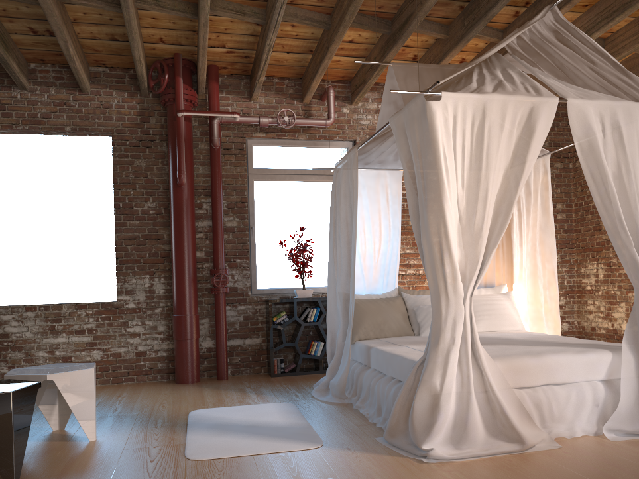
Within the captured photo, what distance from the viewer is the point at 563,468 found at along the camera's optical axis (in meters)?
2.90

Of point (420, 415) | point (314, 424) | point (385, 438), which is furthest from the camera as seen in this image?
point (314, 424)

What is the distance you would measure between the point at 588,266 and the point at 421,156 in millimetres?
4721

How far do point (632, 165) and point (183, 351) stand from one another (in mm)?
4492

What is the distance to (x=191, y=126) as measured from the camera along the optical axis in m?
6.38

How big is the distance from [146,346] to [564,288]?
5203 millimetres

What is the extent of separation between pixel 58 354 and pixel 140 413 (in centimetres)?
191

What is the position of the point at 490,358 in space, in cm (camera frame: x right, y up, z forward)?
(105, -72, 349)

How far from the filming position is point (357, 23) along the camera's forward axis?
5.45 m

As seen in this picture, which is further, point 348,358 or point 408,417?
point 348,358

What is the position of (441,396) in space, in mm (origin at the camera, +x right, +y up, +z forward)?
(692, -888, 3227)

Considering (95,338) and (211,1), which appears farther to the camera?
(95,338)

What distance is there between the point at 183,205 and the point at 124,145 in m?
0.96

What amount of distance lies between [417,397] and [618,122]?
2.14m

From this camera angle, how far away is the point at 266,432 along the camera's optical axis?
390 centimetres

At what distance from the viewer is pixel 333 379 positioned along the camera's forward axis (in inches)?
194

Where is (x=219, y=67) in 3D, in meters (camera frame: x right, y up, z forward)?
(-1.09, 1.85, 6.55)

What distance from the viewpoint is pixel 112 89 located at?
6.47 m

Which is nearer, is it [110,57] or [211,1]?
[211,1]

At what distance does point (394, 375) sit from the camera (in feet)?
13.4

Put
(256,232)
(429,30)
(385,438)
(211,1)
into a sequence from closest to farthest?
(385,438), (211,1), (429,30), (256,232)

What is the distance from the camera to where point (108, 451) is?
143 inches

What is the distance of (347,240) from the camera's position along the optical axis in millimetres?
5127
